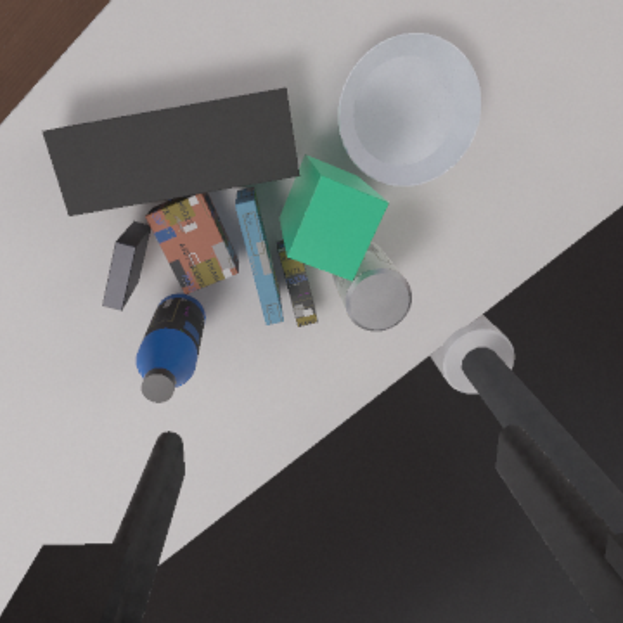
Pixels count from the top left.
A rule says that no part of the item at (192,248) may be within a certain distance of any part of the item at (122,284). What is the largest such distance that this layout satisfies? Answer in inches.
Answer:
About 0.4 in
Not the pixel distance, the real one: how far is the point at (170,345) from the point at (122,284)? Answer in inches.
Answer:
About 3.1 in
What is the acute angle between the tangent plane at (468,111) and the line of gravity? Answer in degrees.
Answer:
About 39 degrees
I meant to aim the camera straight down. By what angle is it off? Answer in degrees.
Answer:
About 23 degrees
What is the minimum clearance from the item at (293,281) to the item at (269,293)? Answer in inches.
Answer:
About 0.4 in
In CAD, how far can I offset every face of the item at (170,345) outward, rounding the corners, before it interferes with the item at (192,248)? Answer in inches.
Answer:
About 0.7 in
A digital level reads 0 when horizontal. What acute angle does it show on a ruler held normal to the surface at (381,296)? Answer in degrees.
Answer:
About 90 degrees
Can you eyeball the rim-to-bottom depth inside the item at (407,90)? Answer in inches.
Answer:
About 0.9 in
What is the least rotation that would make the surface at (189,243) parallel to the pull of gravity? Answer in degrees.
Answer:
About 90 degrees
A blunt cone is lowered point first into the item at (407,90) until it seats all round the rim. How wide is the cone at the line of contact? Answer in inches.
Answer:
About 5.7 in
